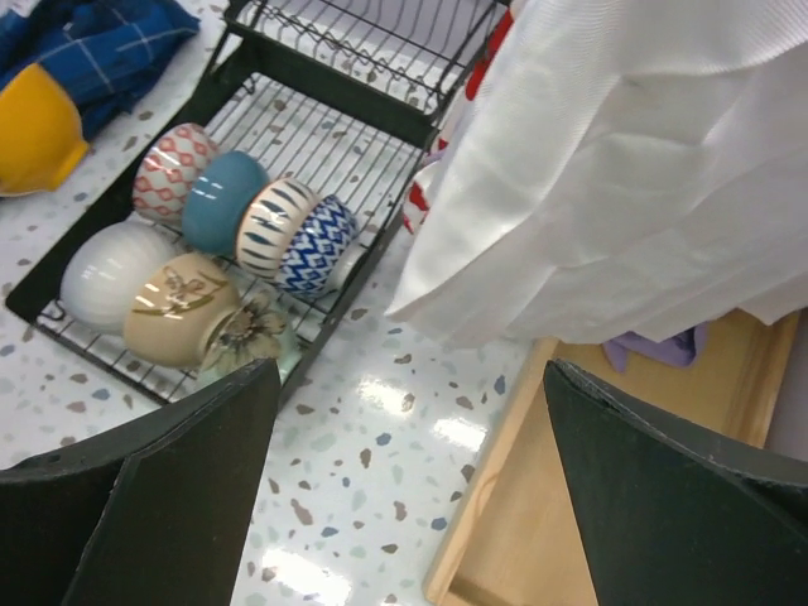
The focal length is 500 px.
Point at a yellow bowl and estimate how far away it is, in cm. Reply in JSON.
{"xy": [43, 145], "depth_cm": 37.0}
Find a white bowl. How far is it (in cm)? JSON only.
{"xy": [116, 261], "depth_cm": 44.6}
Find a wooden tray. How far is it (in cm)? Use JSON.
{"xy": [511, 549], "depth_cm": 48.5}
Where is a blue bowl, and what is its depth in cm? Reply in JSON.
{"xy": [222, 192], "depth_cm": 48.1}
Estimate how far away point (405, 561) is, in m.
0.483
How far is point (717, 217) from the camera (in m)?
0.243
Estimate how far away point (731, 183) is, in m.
0.214
